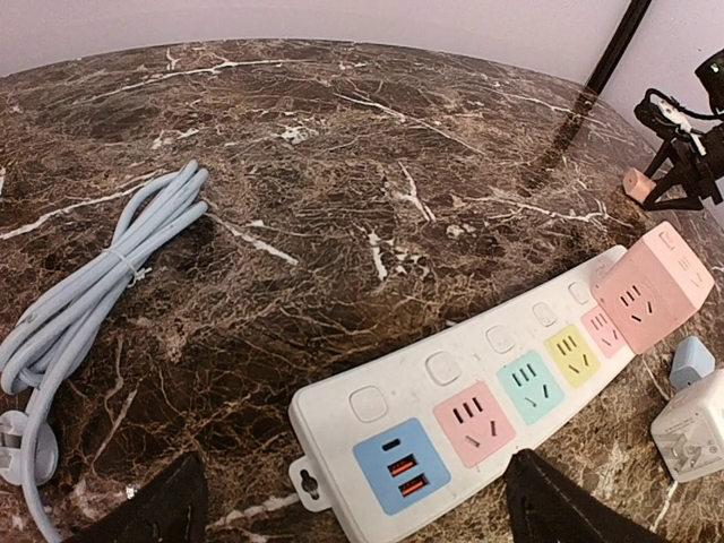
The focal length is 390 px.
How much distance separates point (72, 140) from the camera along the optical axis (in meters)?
0.269

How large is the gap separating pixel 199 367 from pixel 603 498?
0.251 meters

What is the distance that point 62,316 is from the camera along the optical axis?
0.487ft

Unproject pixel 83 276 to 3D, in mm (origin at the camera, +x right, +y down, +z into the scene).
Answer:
(-133, 2, 159)

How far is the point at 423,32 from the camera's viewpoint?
53.6cm

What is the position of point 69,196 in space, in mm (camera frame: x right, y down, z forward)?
(-212, -57, 234)

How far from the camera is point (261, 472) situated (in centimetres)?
16.2

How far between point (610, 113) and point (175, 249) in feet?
2.591

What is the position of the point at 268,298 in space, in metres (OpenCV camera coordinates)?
(-0.048, 0.014, 0.220)

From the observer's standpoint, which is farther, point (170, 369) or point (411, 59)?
point (411, 59)

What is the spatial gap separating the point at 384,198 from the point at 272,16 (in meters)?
0.364

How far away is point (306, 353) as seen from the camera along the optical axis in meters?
0.205

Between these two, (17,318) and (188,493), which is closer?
(188,493)

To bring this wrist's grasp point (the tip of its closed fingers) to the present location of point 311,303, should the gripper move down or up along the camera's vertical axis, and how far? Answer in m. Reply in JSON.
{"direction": "up", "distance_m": 0.036}

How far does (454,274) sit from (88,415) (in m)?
0.239

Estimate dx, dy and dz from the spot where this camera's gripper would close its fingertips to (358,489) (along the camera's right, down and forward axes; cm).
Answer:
(0.0, 3.3, 4.7)

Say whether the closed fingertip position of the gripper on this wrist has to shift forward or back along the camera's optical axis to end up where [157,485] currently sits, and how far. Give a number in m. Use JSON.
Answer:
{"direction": "back", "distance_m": 0.023}

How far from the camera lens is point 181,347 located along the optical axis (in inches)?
7.50

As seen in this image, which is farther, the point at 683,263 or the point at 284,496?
the point at 683,263

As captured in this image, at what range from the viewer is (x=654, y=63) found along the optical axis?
57.5 centimetres

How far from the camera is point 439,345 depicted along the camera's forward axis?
188 mm

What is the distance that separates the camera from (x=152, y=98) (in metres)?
0.323

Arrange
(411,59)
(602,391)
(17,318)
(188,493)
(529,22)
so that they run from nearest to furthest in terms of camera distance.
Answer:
(188,493) < (17,318) < (602,391) < (411,59) < (529,22)

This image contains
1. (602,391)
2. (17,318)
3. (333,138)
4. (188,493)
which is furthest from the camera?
(333,138)

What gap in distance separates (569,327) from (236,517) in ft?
0.695

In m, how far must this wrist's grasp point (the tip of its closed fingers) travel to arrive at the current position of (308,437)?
0.062

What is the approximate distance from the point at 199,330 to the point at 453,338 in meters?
0.135
